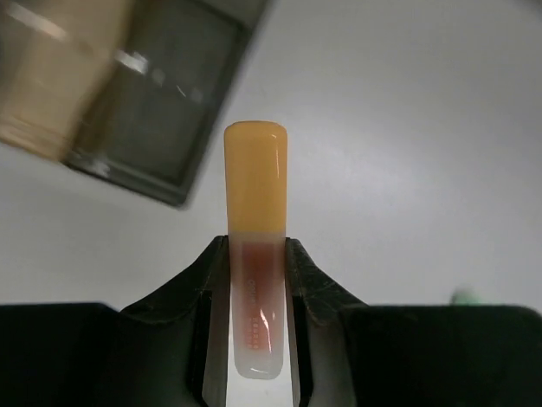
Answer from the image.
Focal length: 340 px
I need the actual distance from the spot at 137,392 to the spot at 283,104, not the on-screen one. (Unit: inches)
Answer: Somewhere around 10.9 inches.
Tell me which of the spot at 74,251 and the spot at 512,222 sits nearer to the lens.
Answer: The spot at 74,251.
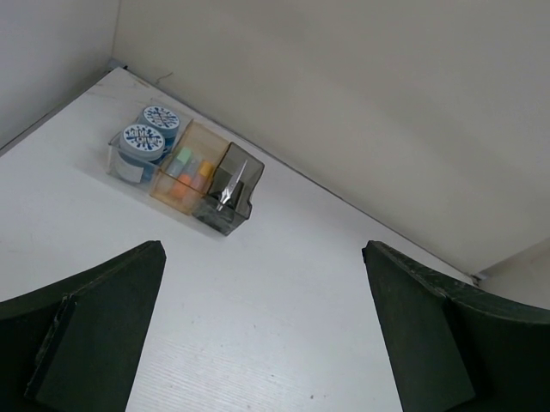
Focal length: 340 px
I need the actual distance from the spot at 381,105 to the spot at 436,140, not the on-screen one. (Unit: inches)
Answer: Somewhere around 6.0 inches.
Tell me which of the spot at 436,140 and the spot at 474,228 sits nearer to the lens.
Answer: The spot at 436,140.
